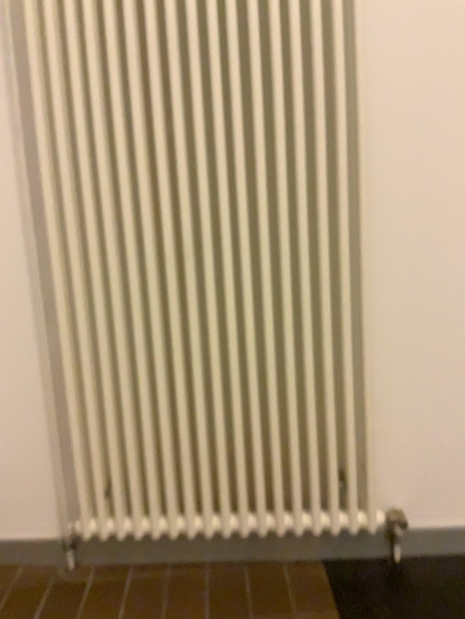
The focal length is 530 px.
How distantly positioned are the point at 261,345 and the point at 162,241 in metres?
0.35

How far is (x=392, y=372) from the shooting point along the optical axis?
4.49 feet

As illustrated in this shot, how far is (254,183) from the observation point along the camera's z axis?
49.2 inches

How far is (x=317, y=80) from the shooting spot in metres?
1.18

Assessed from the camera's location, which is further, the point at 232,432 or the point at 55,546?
the point at 55,546

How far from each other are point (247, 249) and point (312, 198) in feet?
0.68

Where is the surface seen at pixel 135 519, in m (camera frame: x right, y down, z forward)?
(-0.26, 0.59, 1.43)

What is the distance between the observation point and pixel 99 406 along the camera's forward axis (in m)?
1.35

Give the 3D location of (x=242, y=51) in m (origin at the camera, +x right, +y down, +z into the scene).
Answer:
(0.02, -0.56, 1.17)

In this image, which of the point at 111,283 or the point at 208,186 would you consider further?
the point at 111,283

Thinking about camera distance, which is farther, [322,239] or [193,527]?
[193,527]

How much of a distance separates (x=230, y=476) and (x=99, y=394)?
42cm

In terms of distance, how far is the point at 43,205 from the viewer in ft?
4.41

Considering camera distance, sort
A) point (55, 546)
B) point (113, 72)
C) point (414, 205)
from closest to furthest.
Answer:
point (113, 72)
point (414, 205)
point (55, 546)

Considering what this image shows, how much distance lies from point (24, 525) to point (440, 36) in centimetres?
169

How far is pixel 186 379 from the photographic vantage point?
52.3 inches

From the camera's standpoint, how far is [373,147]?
1277 mm

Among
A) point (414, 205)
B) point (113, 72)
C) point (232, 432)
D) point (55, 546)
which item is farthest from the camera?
point (55, 546)

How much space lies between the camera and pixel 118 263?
4.38 ft

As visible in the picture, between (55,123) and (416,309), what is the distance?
100cm

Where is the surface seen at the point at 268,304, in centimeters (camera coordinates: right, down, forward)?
(9, 0, 126)

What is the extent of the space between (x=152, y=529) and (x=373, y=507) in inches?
23.6

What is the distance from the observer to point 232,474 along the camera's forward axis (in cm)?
143
